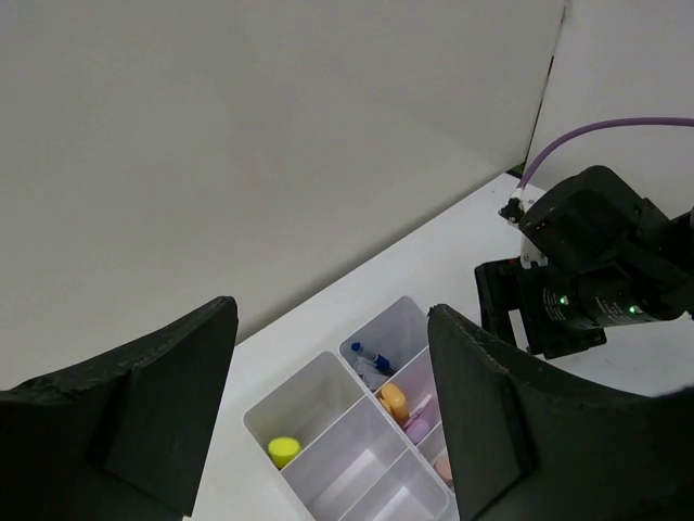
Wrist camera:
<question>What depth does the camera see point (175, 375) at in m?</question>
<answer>0.100</answer>
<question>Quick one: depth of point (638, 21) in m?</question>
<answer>0.582</answer>
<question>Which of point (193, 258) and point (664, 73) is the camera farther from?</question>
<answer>point (664, 73)</answer>
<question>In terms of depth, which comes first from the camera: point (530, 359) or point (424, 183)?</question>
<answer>point (530, 359)</answer>
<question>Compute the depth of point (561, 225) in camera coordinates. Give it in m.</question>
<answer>0.300</answer>
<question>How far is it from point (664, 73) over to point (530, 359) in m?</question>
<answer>0.700</answer>
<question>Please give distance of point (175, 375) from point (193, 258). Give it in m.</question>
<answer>0.349</answer>
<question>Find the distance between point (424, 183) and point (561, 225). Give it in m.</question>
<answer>0.357</answer>
